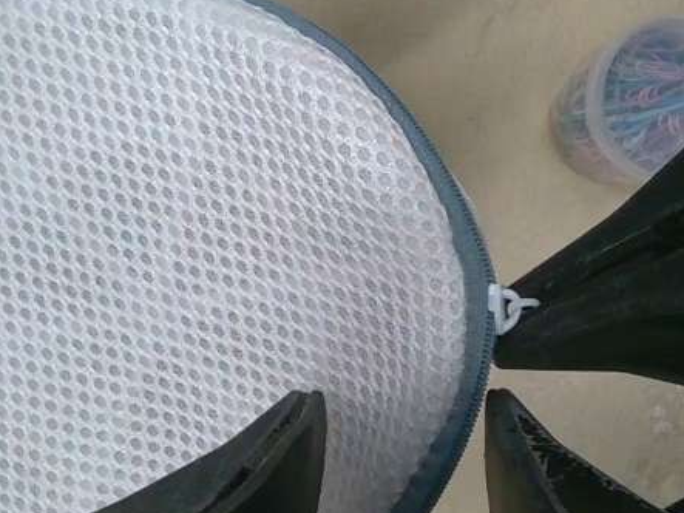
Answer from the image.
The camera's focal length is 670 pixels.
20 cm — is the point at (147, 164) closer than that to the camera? Yes
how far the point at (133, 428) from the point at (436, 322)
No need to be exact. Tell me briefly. Straight line: 7 cm.
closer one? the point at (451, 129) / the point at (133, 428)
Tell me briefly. Should be the point at (133, 428).
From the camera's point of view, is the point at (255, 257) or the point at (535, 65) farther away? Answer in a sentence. The point at (535, 65) sits farther back.
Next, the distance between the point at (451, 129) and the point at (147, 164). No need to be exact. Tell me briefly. approx 17 cm
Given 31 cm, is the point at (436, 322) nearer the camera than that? Yes
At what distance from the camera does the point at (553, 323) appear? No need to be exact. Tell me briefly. Somewhere near 12 cm.
